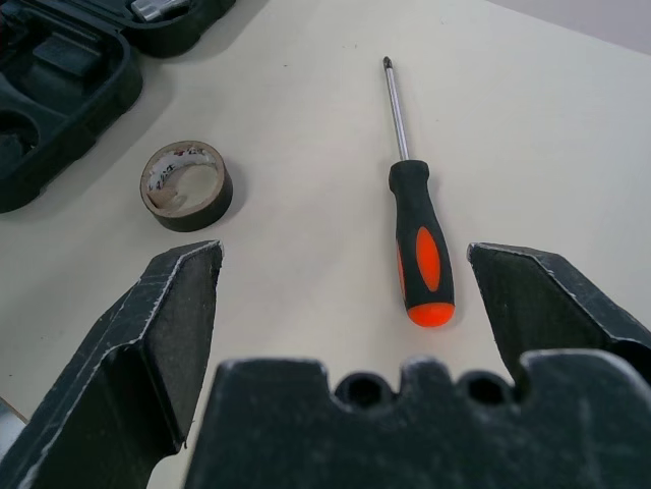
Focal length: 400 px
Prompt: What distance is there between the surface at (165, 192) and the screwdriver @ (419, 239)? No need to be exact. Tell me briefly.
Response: Straight-line distance, the surface at (165, 192) to the screwdriver @ (419, 239): 6 inches.

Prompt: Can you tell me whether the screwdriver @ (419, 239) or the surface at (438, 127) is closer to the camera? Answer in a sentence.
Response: Of the screwdriver @ (419, 239) and the surface at (438, 127), the one in front from the camera's view is the screwdriver @ (419, 239).

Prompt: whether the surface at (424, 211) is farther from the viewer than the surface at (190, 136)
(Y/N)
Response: N

